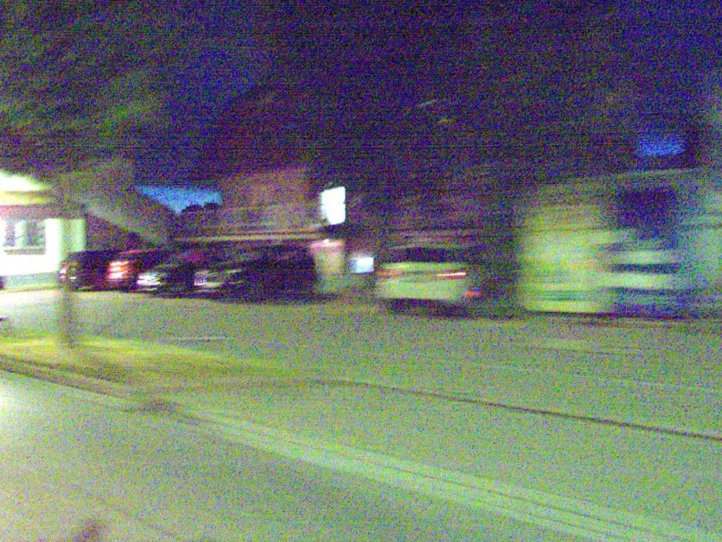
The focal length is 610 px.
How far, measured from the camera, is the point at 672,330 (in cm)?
946

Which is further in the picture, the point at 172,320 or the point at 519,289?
the point at 172,320

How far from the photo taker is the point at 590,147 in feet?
38.1

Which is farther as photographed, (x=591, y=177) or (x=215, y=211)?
(x=215, y=211)

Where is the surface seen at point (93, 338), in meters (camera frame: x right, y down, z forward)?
(-4.53, 1.11, 9.89)

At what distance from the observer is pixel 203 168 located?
29.9 m

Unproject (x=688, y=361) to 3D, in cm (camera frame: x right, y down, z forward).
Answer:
(367, 99, 750)

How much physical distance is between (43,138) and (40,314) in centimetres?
796

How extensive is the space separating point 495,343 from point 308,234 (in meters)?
16.5

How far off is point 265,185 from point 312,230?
16.0 ft

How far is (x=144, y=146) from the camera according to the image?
8.57 m

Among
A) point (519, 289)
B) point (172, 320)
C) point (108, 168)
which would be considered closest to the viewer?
point (108, 168)

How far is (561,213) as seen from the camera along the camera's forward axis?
11.1 metres

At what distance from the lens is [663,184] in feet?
32.8

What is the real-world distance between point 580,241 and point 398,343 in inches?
146

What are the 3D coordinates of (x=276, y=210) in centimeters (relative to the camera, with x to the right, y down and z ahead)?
(-388, -266, 2751)

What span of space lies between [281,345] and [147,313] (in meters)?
6.07

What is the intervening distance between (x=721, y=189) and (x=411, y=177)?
7.30 meters

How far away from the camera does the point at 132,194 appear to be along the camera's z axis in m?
30.0

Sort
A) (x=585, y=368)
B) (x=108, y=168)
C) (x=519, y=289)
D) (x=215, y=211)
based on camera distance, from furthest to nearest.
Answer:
1. (x=215, y=211)
2. (x=519, y=289)
3. (x=108, y=168)
4. (x=585, y=368)

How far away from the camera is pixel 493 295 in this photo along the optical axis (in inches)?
483

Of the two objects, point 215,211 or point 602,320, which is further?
point 215,211

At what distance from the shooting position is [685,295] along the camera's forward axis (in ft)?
32.7
